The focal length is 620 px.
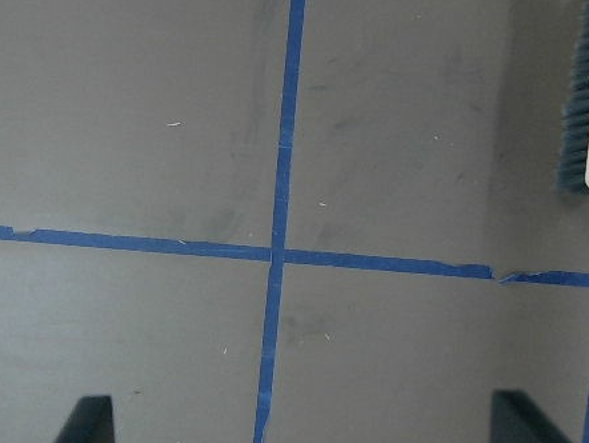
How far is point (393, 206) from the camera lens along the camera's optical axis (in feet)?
1.449

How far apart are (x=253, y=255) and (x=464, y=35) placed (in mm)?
211

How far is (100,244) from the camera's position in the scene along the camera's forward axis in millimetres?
435

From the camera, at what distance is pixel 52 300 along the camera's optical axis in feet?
1.444

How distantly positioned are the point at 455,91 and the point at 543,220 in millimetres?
110

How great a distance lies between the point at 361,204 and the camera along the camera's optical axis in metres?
0.440

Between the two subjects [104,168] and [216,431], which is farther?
[216,431]

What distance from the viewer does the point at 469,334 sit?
0.457 m

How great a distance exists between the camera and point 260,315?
449 millimetres

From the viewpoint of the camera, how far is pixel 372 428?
465mm

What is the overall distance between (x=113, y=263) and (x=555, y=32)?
347mm

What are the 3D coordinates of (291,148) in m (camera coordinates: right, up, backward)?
(-0.002, 0.051, -0.432)

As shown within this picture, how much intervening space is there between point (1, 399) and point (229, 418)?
0.552 ft

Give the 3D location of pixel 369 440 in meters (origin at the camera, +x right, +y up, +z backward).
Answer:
(0.054, -0.159, -0.466)

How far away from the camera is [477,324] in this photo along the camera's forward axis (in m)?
0.457

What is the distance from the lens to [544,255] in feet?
1.481

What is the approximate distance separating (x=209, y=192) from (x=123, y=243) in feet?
0.236

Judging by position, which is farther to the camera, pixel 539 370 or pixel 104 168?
pixel 539 370

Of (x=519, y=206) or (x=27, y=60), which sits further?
(x=519, y=206)

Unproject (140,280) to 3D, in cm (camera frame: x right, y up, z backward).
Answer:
(-11.0, -4.3, -44.1)

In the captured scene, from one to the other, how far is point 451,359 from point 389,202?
0.123m
